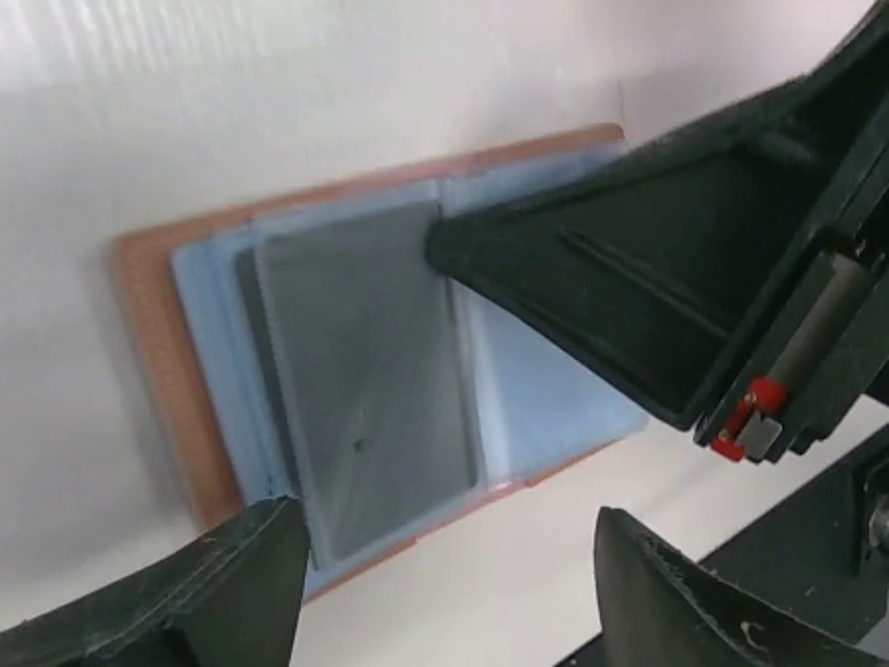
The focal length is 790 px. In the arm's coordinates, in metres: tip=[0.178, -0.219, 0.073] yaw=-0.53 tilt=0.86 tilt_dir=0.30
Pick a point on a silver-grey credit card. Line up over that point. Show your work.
Silver-grey credit card: pixel (365, 373)
Going straight down, the gripper lands at: (285, 424)
Error right in the picture ≈ 0.023 m
Error up in the picture ≈ 0.010 m
Picture right, in the arm's axes = (cos(yaw), sin(yaw)) = (cos(-0.53), sin(-0.53)) = (0.863, -0.506)
Picture up, in the arm's axes = (-sin(yaw), cos(yaw)) = (0.506, 0.863)
Move = error right × picture right + error up × picture up = 0.023 × (0.863, -0.506) + 0.010 × (0.506, 0.863) = (0.025, -0.003) m
New position = tip + move = (0.178, -0.219) + (0.025, -0.003) = (0.203, -0.222) m
Distance to move = √(0.025² + (-0.003)²) = 0.025 m
Lined up already (within 0.02 m)? 0.025 ≥ 0.02, so no
